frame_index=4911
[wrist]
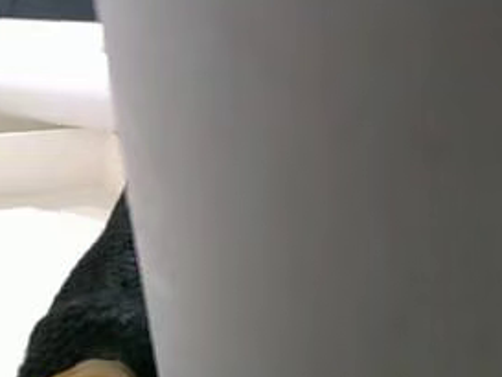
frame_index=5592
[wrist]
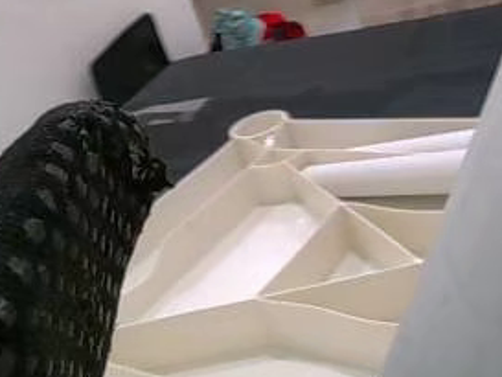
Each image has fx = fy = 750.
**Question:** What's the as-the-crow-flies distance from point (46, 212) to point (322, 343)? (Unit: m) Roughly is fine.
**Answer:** 0.33

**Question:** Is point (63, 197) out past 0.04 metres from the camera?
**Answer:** yes

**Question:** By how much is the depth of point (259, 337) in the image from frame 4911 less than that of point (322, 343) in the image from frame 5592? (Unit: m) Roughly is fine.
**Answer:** 0.33

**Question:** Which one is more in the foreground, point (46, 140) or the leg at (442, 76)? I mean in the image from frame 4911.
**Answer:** leg at (442, 76)

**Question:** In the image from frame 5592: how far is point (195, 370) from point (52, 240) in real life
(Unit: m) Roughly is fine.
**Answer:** 0.35

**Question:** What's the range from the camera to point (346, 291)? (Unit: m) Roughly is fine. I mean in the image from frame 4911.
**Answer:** 0.06

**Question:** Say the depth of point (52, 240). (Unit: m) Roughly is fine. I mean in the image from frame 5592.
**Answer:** 0.08

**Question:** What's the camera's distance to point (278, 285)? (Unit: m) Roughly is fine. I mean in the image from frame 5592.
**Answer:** 0.42

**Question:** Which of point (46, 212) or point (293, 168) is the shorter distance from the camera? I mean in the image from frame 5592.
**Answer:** point (46, 212)

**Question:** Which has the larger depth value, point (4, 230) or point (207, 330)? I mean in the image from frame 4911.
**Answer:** point (4, 230)

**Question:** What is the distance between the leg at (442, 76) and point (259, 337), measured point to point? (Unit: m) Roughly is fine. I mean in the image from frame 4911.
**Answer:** 0.03

